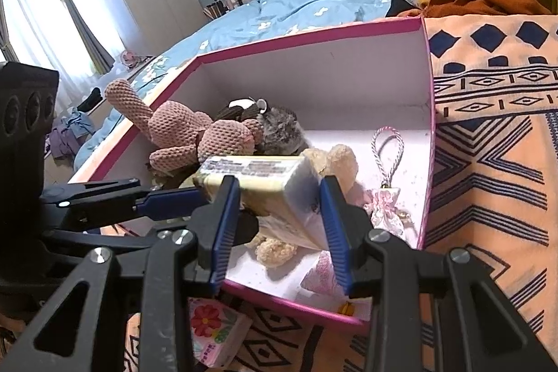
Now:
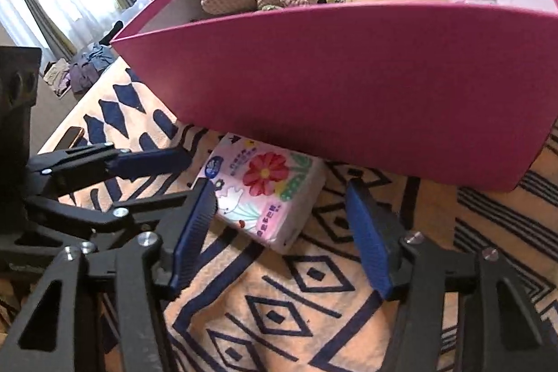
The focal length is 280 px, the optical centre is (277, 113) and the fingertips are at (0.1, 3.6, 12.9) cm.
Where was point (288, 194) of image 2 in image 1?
[220, 339]
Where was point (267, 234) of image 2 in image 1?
[207, 362]
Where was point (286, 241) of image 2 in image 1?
[223, 364]
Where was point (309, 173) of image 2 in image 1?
[235, 326]
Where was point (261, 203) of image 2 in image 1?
[203, 341]
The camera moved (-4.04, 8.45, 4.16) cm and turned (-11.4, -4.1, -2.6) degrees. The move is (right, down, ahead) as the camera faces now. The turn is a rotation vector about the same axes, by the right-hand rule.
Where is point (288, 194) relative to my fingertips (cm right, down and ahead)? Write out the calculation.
Match in image 1: (220, 339)
Lens distortion: too large to triangulate
Depth ≈ 13.6 cm
Right of the camera = (x − centre x) × depth / focal length = (288 − 277) × 13.6 / 280 = 0.5 cm
Down from the camera = (y − centre y) × depth / focal length = (194 − 113) × 13.6 / 280 = 3.9 cm
From the fingertips = (right, down, depth) − fingertips = (0.5, 3.9, 13.6) − (0.1, 3.6, 12.9) = (0.4, 0.3, 0.7) cm
Between the fingers? maybe
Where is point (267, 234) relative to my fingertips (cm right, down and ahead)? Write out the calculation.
Match in image 1: (207, 362)
Lens distortion: too large to triangulate
Depth ≈ 12.6 cm
Right of the camera ≈ -0.5 cm
Down from the camera ≈ 5.8 cm
From the fingertips = (right, down, depth) − fingertips = (-0.5, 5.8, 12.6) − (0.1, 3.6, 12.9) = (-0.6, 2.2, -0.3) cm
Between the fingers? no
